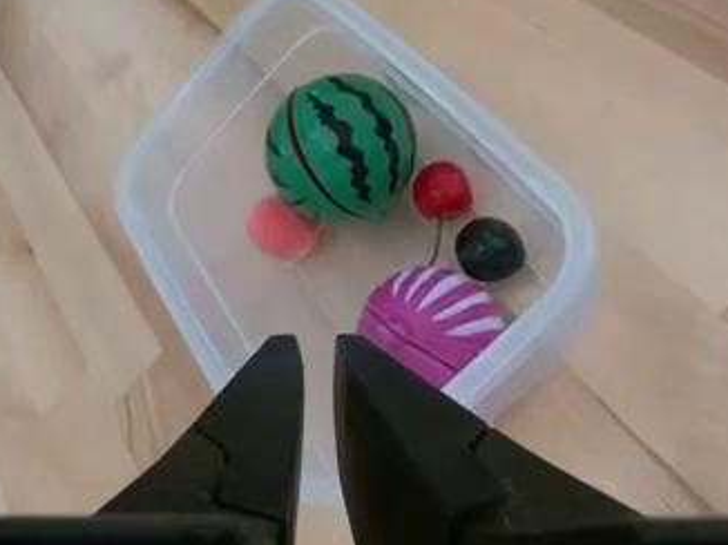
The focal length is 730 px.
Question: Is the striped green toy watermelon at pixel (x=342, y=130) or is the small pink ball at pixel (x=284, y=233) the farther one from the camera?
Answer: The small pink ball.

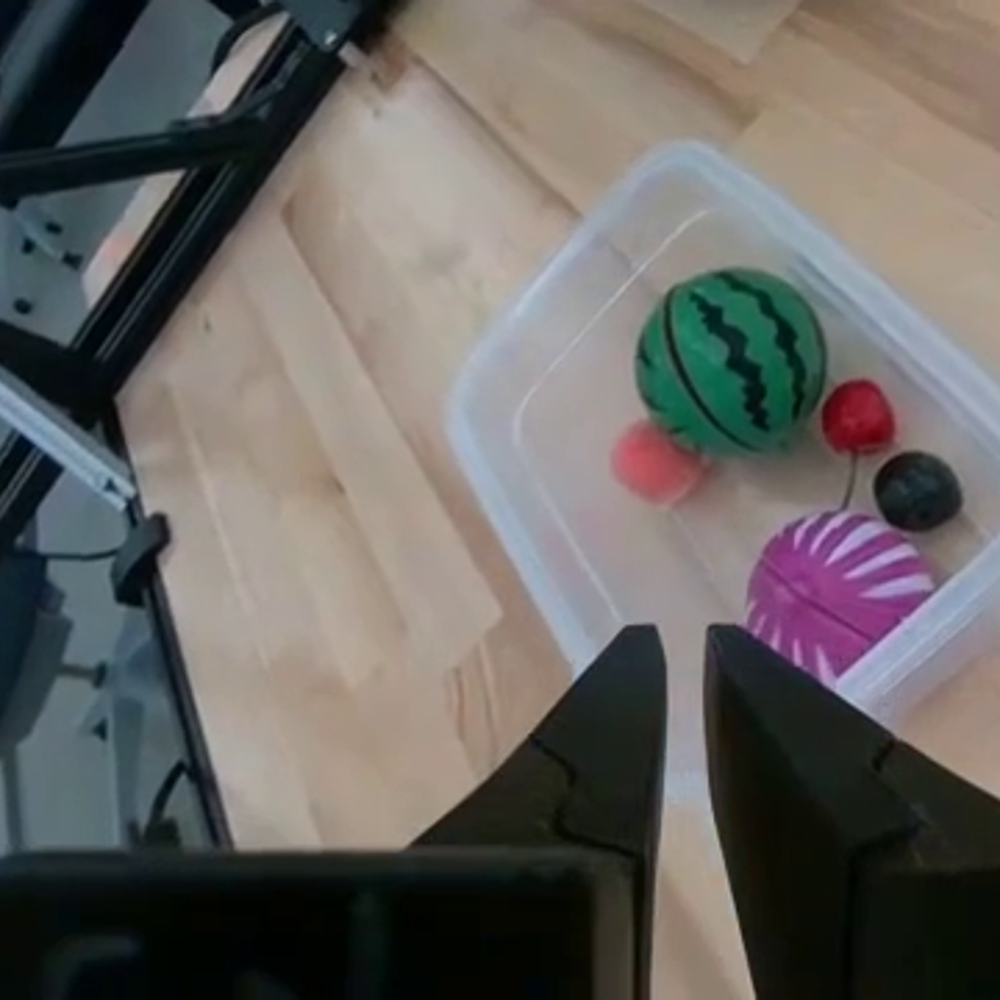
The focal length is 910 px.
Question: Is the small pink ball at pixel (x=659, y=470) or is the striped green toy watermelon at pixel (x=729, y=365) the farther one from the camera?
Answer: The small pink ball.

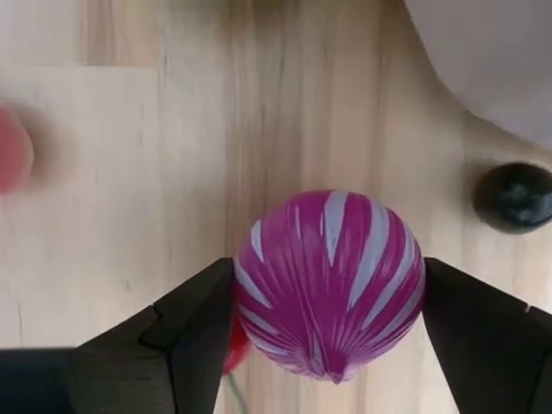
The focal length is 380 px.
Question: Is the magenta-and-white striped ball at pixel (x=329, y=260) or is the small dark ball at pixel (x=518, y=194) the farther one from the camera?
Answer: The small dark ball.

